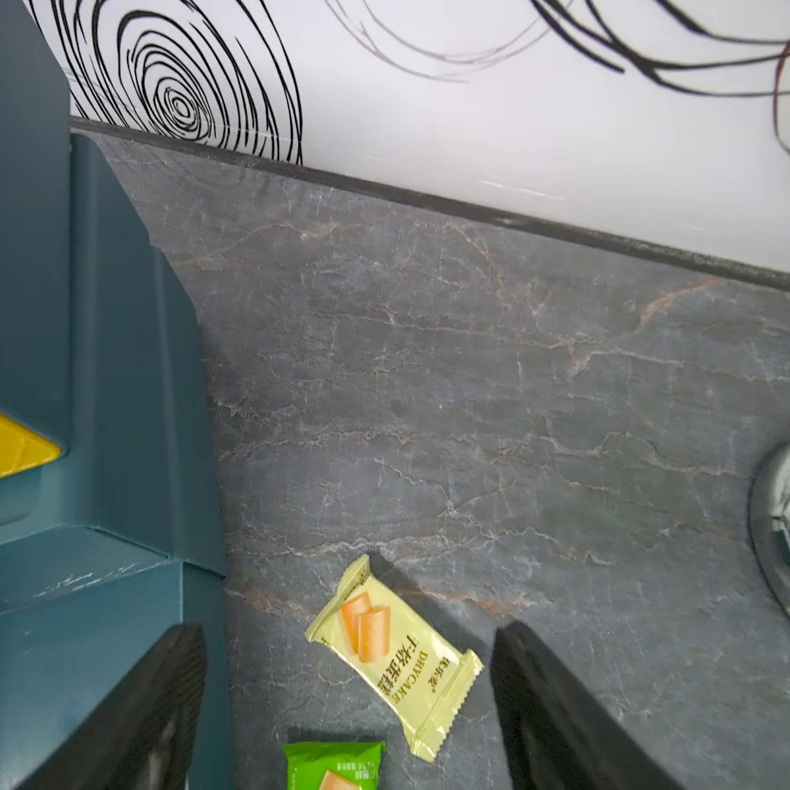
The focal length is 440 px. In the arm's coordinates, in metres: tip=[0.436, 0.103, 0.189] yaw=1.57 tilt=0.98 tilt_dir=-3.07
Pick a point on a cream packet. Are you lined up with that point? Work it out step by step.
Cream packet: at (388, 654)
Going straight down, the gripper lands at: (382, 655)
Gap right in the image ~ 0.003 m
Gap up in the image ~ 0.001 m
Image right, in the arm's axes = (cos(yaw), sin(yaw)) = (cos(1.57), sin(1.57)) = (0.001, 1.000)
Image up, in the arm's axes = (-sin(yaw), cos(yaw)) = (-1.000, 0.001)
Move = gap right * image right + gap up * image up = 0.003 * (0.001, 1.000) + 0.001 * (-1.000, 0.001) = (-0.001, 0.003) m
Target = tip + move = (0.436, 0.103) + (-0.001, 0.003) = (0.435, 0.106) m
Length of the move = sqrt((-0.001)**2 + 0.003**2) = 0.003 m
Lined up (within 0.02 m)? 0.003 < 0.02, so yes
